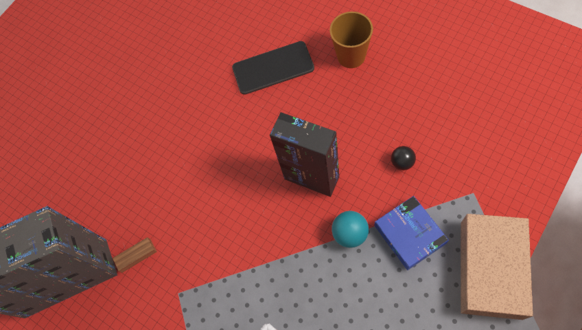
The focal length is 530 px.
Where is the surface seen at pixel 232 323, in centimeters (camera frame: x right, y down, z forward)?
(-9.0, 24.2, 81.8)

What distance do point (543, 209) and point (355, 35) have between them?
1.396 feet

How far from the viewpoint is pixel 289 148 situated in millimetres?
745

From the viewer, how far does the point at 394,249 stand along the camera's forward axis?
2.667 feet

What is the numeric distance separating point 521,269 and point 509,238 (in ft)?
0.15

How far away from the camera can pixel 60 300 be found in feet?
2.80

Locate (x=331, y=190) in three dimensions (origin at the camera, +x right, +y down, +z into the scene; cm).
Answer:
(6.6, 4.0, 85.9)

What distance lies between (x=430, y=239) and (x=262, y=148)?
0.32 metres

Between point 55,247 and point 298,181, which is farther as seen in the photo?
point 298,181

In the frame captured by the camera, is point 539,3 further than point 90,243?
Yes

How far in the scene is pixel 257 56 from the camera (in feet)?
3.22

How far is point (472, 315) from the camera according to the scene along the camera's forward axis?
0.78m

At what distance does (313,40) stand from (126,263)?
0.51 metres

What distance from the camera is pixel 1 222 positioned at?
3.028ft

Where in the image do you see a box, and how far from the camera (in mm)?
[495, 267], 759 mm

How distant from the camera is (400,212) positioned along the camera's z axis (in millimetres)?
827

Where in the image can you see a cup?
(351, 35)

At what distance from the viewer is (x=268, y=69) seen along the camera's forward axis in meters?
0.97

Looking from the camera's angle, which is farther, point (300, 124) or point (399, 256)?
point (399, 256)

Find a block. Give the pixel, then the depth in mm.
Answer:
(134, 255), 857 mm
